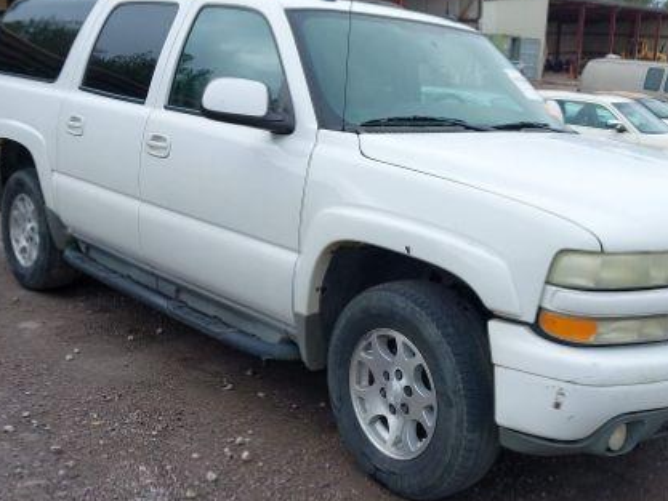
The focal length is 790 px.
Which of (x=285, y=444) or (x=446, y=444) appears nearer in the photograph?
(x=446, y=444)

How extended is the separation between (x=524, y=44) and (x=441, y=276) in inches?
1287

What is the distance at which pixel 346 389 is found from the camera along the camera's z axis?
3.31m

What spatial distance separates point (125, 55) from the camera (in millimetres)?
4523

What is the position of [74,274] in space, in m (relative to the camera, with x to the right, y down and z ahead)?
(-1.76, 0.17, 5.55)

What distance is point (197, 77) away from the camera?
403cm

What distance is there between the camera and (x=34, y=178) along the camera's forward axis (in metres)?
5.41

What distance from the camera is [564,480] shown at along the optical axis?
3367mm

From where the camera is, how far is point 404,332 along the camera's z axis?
2.98 metres

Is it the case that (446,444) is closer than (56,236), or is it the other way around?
(446,444)

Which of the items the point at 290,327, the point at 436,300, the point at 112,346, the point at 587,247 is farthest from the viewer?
the point at 112,346

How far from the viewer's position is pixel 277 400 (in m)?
4.08

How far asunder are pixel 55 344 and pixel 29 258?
1.08m

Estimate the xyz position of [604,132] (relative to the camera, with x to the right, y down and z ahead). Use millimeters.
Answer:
(3681, -1613, 10566)

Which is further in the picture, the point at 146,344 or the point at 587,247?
the point at 146,344

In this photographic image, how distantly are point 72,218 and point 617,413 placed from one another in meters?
3.50

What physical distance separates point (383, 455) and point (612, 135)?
335 inches

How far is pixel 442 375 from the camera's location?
2.83 metres

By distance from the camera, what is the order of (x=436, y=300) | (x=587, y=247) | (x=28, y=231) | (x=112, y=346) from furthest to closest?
(x=28, y=231), (x=112, y=346), (x=436, y=300), (x=587, y=247)

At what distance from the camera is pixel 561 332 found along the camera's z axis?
8.35 feet

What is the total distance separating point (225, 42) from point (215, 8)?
8.8 inches

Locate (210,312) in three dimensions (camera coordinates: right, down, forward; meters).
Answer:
(-0.62, 0.32, 4.06)

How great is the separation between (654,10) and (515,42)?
1477cm
